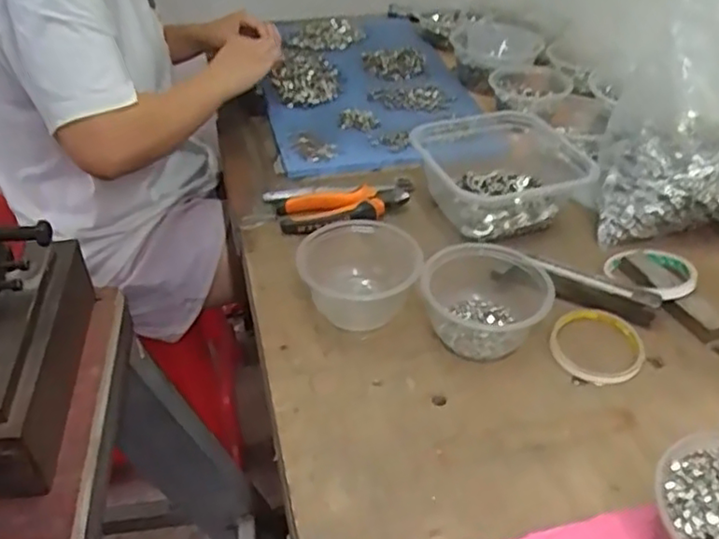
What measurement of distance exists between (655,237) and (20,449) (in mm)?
652

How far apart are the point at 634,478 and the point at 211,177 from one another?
2.494ft

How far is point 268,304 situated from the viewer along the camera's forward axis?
0.636 meters

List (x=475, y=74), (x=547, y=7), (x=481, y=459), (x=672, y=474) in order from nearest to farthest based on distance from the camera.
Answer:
1. (x=672, y=474)
2. (x=481, y=459)
3. (x=475, y=74)
4. (x=547, y=7)

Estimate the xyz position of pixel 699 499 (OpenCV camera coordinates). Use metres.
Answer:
(0.216, 0.146, 0.413)

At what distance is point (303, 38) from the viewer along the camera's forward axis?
115.4 centimetres

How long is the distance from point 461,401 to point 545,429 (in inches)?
2.82

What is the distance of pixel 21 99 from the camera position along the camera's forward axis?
76.6 centimetres

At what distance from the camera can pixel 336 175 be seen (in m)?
0.825

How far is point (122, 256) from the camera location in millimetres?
928

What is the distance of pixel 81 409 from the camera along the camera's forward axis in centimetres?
57.6

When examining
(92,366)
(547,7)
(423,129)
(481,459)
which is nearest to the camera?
(481,459)

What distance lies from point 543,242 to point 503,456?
0.309 meters

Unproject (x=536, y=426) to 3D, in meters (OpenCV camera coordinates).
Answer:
(0.145, 0.129, 0.535)

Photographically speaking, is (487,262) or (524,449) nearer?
(524,449)

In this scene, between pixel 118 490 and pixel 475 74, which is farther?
pixel 118 490

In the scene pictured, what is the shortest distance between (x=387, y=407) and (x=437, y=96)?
1.906 feet

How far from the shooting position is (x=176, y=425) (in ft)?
2.667

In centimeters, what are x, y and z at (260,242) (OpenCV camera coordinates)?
(-11.1, -3.0, 72.7)

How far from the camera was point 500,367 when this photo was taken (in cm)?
58.3

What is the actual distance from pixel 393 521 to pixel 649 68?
1.846ft

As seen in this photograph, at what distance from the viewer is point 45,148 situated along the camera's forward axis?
832mm

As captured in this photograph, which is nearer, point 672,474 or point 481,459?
point 672,474
